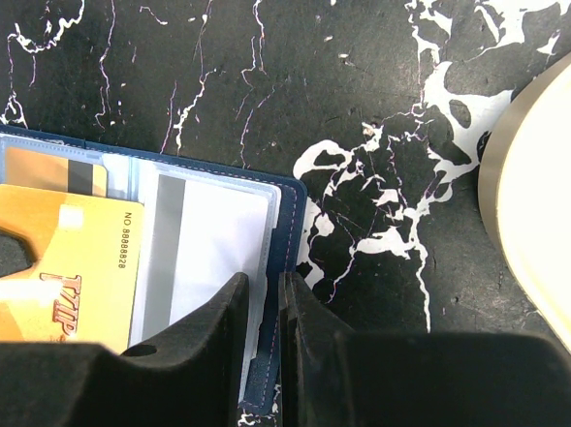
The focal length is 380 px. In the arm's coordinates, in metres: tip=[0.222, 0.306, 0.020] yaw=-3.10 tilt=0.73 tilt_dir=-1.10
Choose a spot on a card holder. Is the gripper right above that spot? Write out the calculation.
Card holder: at (218, 222)
Going straight down, the gripper lands at: (266, 276)
Offset right in the picture ≈ -0.020 m
Offset up in the picture ≈ 0.021 m
Picture right, in the arm's axes = (cos(yaw), sin(yaw)) = (cos(-3.10), sin(-3.10)) = (-0.999, -0.042)
Picture up, in the arm's axes = (-sin(yaw), cos(yaw)) = (0.042, -0.999)
Move = offset right · picture right + offset up · picture up = -0.020 · (-0.999, -0.042) + 0.021 · (0.042, -0.999) = (0.021, -0.020) m
Goal = tip + move = (0.222, 0.306) + (0.021, -0.020) = (0.243, 0.286) m
Length of the move = √(0.021² + (-0.020)²) = 0.029 m
Lined up (within 0.02 m)? 0.029 ≥ 0.02, so no
